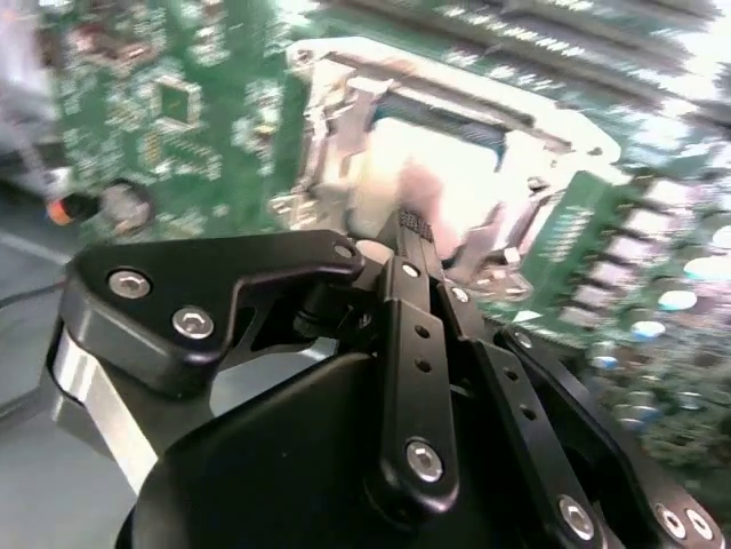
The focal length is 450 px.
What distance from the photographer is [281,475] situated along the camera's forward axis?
0.061 m

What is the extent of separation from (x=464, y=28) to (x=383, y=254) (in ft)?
0.218

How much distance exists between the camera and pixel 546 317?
0.172 m

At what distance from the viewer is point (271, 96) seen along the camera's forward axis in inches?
5.89

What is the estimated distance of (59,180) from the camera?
0.213m

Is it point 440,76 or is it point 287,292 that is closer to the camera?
point 287,292

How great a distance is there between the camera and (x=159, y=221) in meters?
0.194

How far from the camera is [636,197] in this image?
0.138m

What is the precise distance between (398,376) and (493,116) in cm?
9.0

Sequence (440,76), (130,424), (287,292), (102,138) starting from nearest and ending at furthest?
(130,424) → (287,292) → (440,76) → (102,138)

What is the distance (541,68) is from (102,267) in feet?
0.388

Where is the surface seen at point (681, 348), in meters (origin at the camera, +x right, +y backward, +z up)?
(0.117, -0.165, -0.028)

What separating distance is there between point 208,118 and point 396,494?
144mm

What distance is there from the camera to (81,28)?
5.59 inches

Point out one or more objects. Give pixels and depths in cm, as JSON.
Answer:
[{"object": "cpu cover", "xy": [343, 103], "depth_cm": 13.9}]

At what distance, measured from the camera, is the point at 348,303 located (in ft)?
0.373

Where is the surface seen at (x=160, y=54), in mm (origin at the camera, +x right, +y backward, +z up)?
(-69, -151, 73)

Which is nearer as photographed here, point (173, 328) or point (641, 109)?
point (173, 328)
